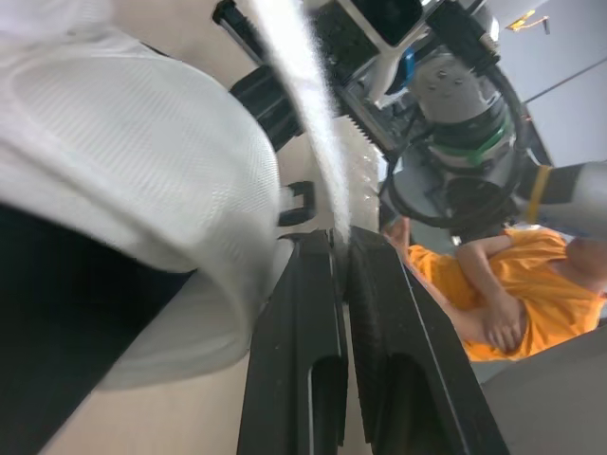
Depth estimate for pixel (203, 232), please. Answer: approximately 7.3 centimetres
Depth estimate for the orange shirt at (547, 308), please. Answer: approximately 95.2 centimetres
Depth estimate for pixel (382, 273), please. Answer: approximately 7.1 centimetres
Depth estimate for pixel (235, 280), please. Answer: approximately 7.7 centimetres
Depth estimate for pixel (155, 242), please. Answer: approximately 6.8 centimetres
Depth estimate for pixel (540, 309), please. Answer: approximately 95.6 centimetres
